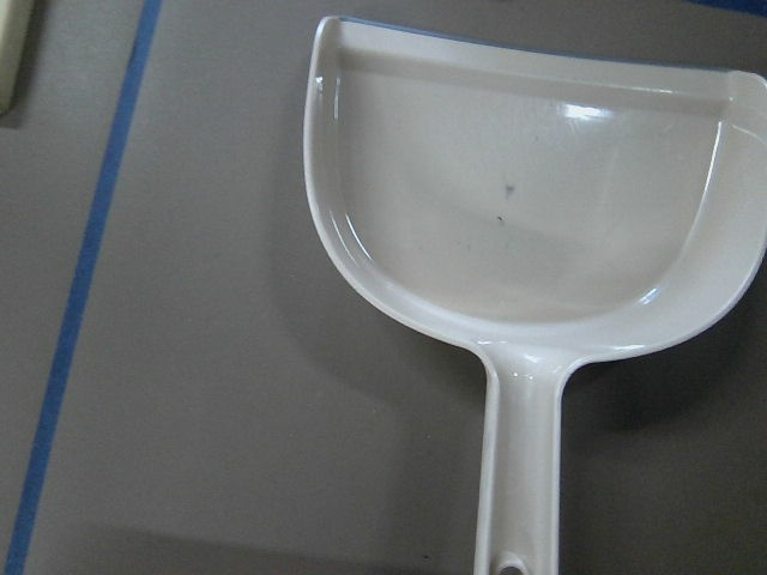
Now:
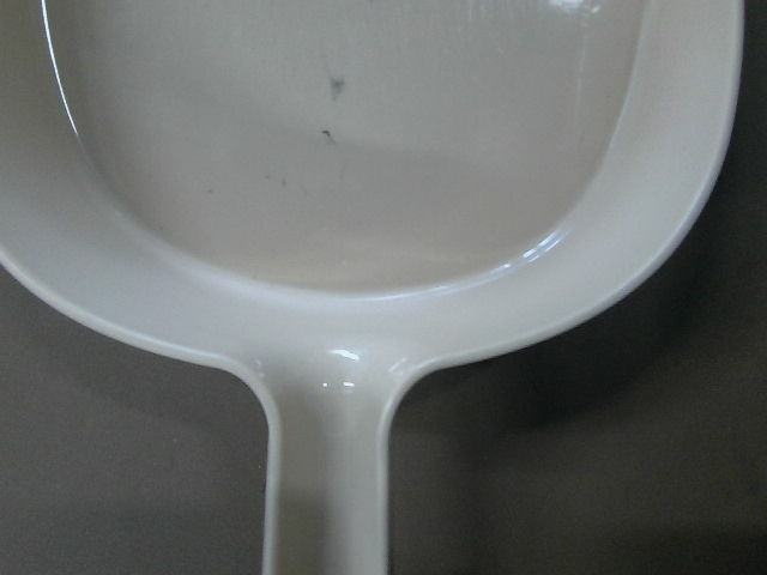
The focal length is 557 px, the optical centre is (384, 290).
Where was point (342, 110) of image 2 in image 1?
[511, 205]
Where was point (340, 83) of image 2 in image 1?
[512, 188]
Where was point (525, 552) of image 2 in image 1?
[609, 520]
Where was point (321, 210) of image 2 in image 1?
[491, 267]
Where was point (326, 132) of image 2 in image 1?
[500, 218]
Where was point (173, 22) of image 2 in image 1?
[410, 140]
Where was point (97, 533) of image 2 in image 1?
[315, 469]
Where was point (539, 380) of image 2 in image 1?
[627, 398]
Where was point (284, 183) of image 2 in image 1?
[469, 248]
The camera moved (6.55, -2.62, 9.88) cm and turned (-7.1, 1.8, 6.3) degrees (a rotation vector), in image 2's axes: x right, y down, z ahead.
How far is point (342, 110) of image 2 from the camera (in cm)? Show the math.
Match in image 1: (511, 205)
Lens distortion: small
With the camera's turn undone = (511, 205) rotated by (7.1, -1.8, -6.3) degrees = (482, 121)
Shift in x = 482 - 342 = 140 px
Pixels from centre = 482 - 384 = 98 px
Depth = (focal length × move right - pixels from centre × move ahead) / shift = (557 × 6.55 - 98 × 9.88) / 140 = (3648.35 - 968.24) / 140 = 2680.11 / 140 = 19.1 cm
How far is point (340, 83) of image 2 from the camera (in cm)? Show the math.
Match in image 1: (512, 188)
Lens distortion: small
With the camera's turn undone = (512, 188) rotated by (7.1, -1.8, -6.3) degrees = (481, 103)
Shift in x = 481 - 340 = 141 px
Pixels from centre = 481 - 384 = 97 px
Depth = (focal length × move right - pixels from centre × move ahead) / shift = (557 × 6.55 - 97 × 9.88) / 141 = (3648.35 - 958.36) / 141 = 2689.99 / 141 = 19.1 cm
